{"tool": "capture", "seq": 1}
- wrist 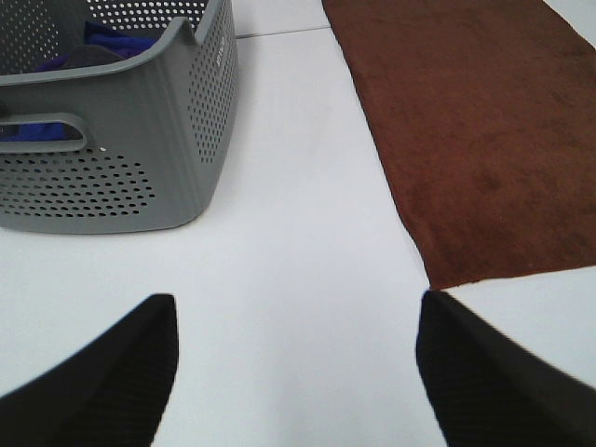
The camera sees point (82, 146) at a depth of 33.5 centimeters.
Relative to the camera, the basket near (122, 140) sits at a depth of 34.0 centimeters.
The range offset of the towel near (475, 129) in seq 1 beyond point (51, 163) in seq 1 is 17.5 centimeters.
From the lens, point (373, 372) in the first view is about 35.6 centimeters away.
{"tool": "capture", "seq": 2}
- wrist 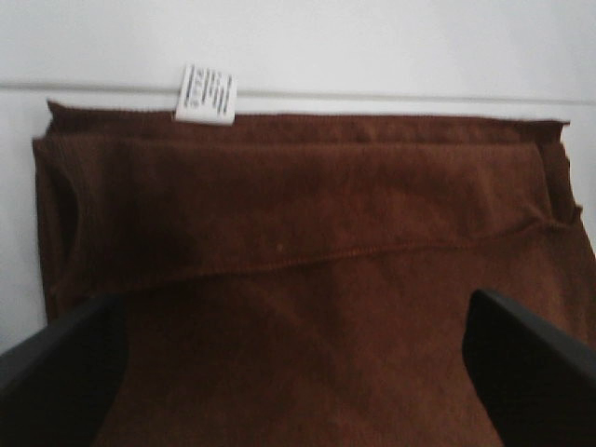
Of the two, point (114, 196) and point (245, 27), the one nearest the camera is point (114, 196).
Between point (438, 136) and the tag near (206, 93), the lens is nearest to the tag near (206, 93).
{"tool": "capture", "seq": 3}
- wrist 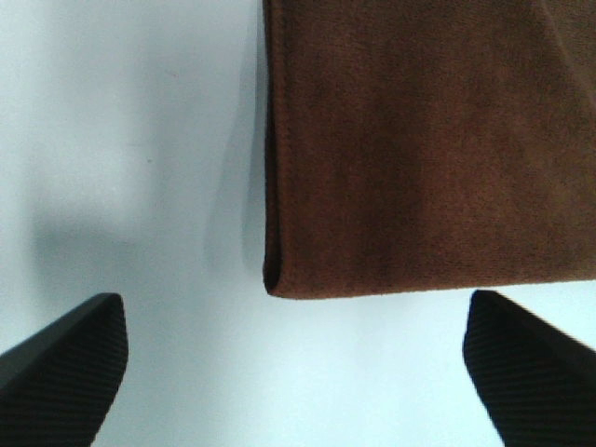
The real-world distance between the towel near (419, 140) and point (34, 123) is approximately 14.0 centimeters.
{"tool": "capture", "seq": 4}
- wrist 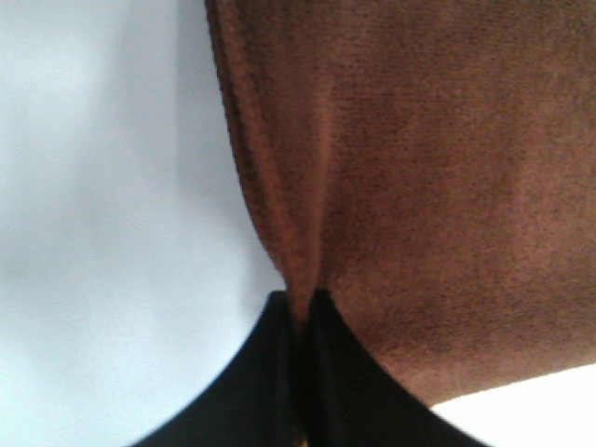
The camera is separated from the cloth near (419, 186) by 13.6 centimeters.
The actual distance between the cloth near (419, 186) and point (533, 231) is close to 4.5 centimeters.
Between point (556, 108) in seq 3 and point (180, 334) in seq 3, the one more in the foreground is point (180, 334) in seq 3.
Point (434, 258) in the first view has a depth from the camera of 42.0 centimeters.
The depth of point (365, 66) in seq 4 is 12.2 centimeters.
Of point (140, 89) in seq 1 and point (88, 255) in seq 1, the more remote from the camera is point (88, 255) in seq 1.
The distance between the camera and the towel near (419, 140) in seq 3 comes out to 18.8 centimeters.
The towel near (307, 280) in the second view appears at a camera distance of 21.8 centimeters.
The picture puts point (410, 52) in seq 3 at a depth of 18.4 centimeters.
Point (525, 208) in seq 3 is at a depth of 20.8 centimeters.
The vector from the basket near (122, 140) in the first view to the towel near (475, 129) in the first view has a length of 38.5 centimeters.
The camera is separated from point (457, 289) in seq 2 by 25.8 centimeters.
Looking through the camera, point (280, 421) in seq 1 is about 33.6 centimeters away.
